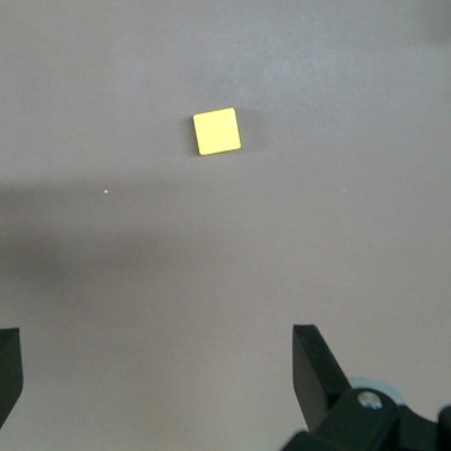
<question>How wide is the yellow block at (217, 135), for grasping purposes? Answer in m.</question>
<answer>roughly 0.052 m</answer>
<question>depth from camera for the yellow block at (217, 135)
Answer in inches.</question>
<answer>Looks like 22.0 in.</answer>
